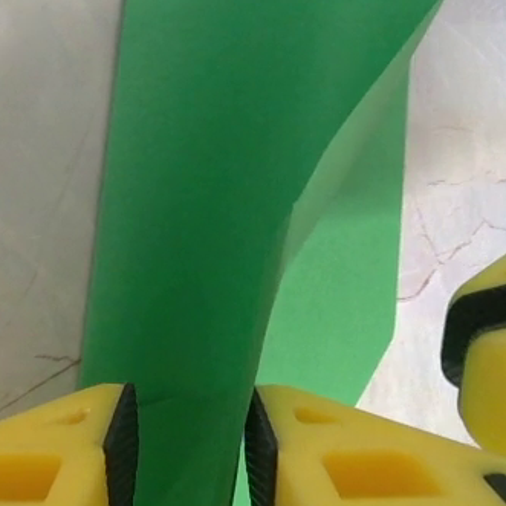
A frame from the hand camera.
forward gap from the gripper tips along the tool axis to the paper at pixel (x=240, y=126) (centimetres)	4.6
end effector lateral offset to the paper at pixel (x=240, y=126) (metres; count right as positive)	0.010
